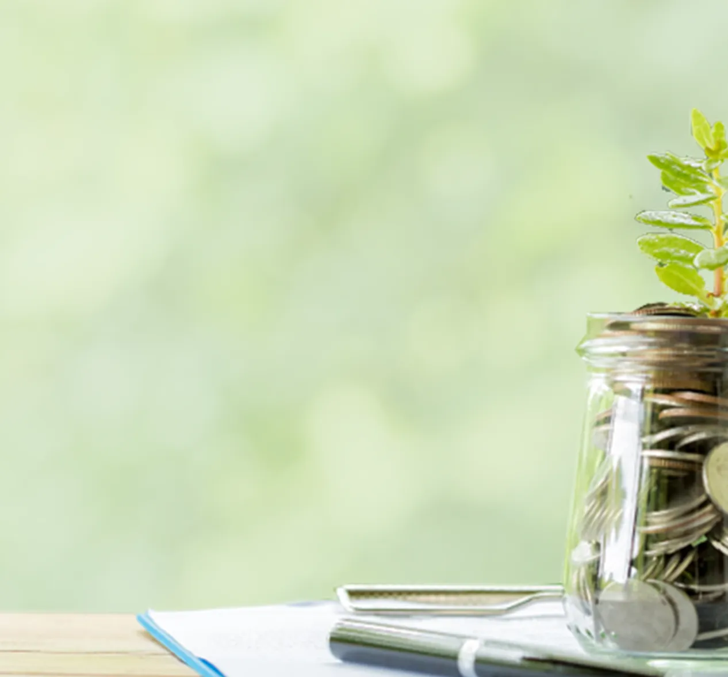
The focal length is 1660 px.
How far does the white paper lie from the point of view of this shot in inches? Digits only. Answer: 22.8
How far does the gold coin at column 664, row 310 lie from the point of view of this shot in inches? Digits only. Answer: 20.1
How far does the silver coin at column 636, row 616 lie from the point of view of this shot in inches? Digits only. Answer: 19.2
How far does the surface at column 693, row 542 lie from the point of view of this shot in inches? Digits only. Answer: 19.1
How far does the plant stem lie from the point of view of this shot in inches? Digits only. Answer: 20.5
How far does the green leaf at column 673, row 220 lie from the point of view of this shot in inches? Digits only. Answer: 20.4
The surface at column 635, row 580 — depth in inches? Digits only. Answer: 19.1
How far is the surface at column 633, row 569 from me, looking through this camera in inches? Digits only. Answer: 19.2
